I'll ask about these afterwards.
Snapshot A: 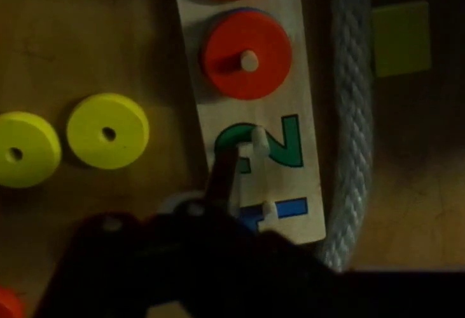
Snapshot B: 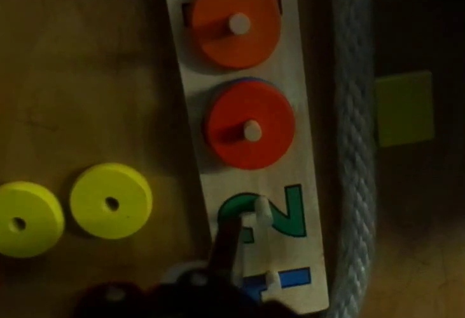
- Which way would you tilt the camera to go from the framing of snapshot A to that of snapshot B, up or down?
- up
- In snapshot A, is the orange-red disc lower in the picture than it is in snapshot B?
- no
